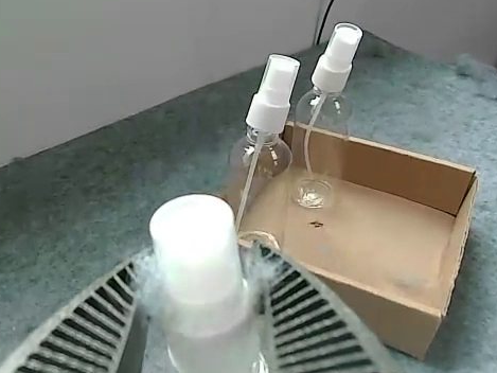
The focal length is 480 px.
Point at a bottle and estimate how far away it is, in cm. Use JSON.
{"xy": [322, 109], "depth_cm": 34.2}
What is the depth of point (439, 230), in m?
0.368
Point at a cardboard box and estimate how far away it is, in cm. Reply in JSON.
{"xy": [386, 246], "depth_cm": 35.7}
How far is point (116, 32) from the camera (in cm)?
45.8
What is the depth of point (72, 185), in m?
0.426
